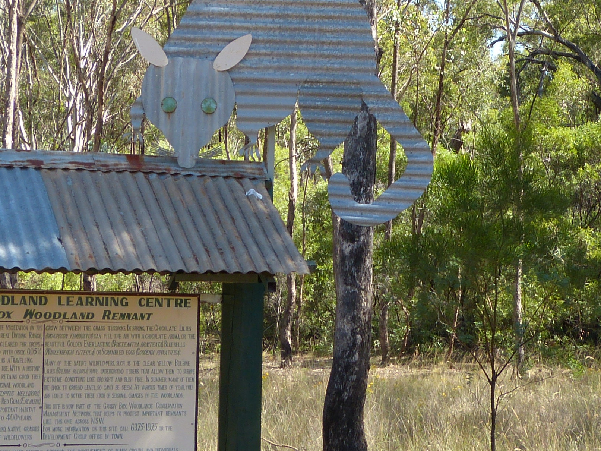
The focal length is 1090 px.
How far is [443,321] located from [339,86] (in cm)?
1649

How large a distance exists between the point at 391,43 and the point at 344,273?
1385 centimetres

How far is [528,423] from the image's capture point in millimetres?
11761

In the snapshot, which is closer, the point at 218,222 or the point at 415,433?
the point at 218,222

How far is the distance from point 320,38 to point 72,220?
175 centimetres

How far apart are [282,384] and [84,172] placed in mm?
10358

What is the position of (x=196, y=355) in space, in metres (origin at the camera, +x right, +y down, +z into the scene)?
(-0.59, 0.75, 6.45)

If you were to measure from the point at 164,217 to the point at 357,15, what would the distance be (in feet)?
5.39

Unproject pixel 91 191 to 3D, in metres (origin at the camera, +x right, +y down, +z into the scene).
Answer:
(-1.14, -0.19, 6.15)

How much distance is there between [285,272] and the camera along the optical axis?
5.88 meters

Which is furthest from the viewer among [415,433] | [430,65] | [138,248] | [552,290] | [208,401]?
[430,65]

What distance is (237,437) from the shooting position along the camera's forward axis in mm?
6217

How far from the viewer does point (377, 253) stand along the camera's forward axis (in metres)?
19.7

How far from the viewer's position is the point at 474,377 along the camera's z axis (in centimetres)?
1684

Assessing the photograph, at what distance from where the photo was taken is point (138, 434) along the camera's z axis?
6.20 meters

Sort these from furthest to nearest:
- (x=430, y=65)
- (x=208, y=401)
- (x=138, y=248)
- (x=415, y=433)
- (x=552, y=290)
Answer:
(x=430, y=65), (x=552, y=290), (x=208, y=401), (x=415, y=433), (x=138, y=248)

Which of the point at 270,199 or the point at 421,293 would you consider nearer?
the point at 270,199

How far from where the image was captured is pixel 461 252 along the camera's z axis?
9.04 meters

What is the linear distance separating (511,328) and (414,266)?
455 cm

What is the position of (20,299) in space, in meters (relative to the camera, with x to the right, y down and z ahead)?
(-1.50, 0.39, 6.07)

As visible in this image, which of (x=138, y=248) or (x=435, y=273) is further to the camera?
(x=435, y=273)

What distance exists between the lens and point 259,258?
590 cm

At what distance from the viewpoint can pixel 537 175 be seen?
9.23m
